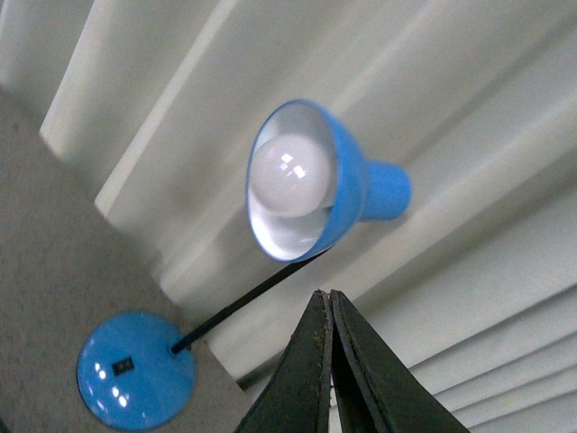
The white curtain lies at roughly 0.430m from the camera.
